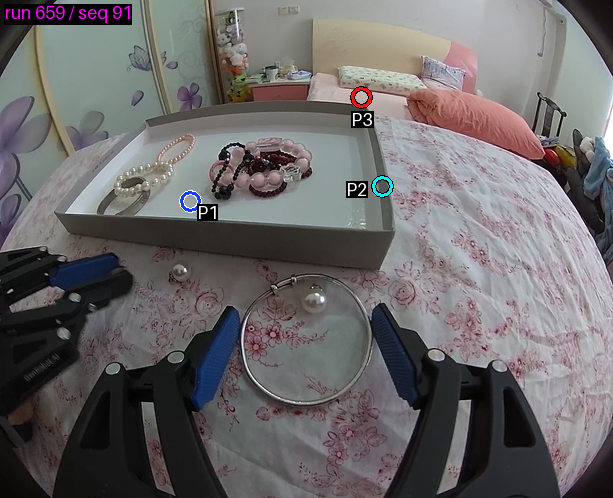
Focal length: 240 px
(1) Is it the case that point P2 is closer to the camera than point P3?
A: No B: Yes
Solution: B: Yes
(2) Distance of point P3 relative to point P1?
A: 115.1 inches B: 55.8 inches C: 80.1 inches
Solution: B: 55.8 inches
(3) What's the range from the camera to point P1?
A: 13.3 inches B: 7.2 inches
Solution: B: 7.2 inches
